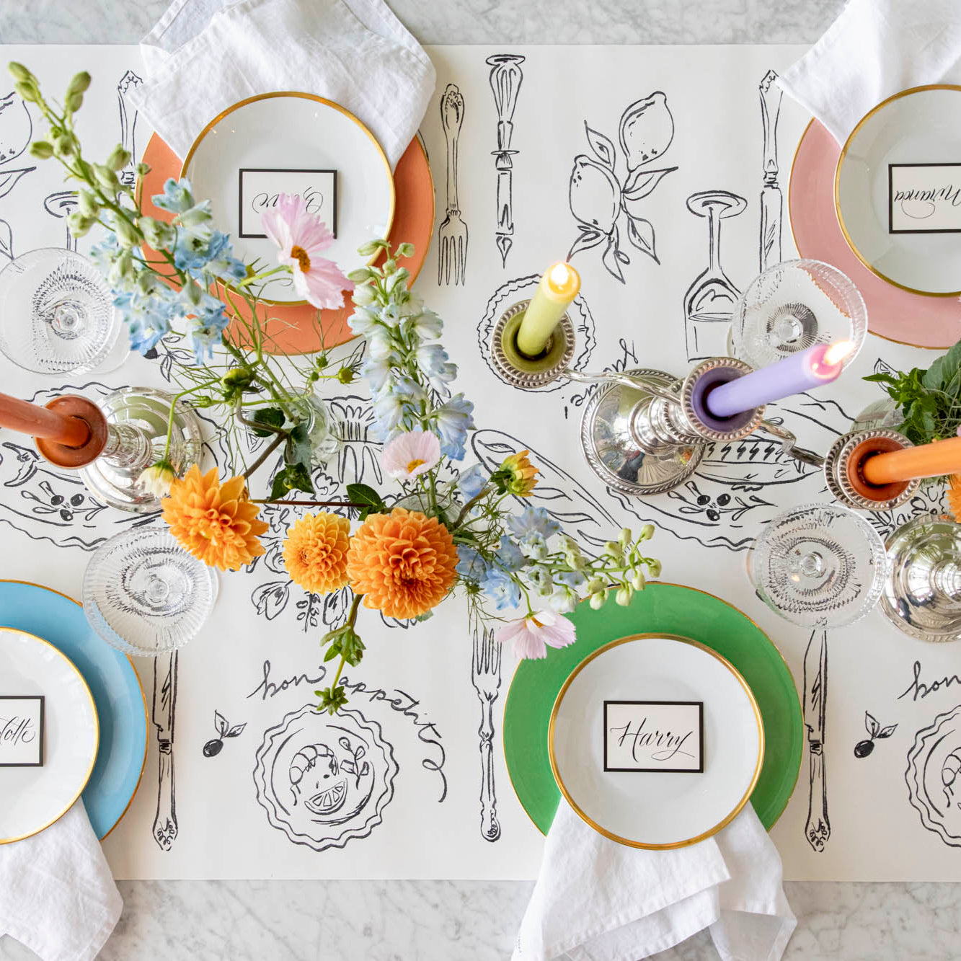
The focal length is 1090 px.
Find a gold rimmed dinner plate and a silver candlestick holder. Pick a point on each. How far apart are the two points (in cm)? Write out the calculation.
Gold rimmed dinner plate: pixel (655, 741), depth ≈ 100.2 cm
Silver candlestick holder: pixel (639, 410), depth ≈ 95.5 cm
Offset in the image plane ≈ 30.0 cm
Depth offset = 100.2 - 95.5 = 4.7 cm
Distance = √(offset in the image plane² + depth offset²) = √(30.0² + 4.7²) = 30.4 cm
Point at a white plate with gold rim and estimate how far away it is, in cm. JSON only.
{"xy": [291, 162], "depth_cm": 99.8}
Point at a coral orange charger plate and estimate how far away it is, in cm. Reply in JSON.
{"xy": [305, 315], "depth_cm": 99.6}
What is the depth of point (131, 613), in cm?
91.6
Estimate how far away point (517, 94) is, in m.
1.030
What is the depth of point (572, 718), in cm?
100.0
